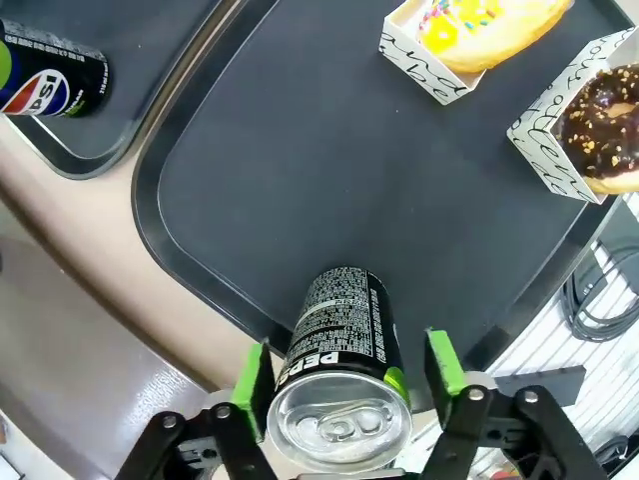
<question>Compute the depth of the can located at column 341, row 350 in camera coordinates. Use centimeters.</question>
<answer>12.4 cm</answer>
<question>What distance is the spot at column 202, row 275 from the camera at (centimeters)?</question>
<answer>22.8 cm</answer>
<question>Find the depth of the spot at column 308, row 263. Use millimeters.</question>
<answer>225 mm</answer>
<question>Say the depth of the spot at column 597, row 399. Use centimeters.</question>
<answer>41.8 cm</answer>
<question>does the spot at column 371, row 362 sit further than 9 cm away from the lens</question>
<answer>yes</answer>
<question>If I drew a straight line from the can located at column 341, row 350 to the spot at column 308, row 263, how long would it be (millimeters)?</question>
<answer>107 mm</answer>
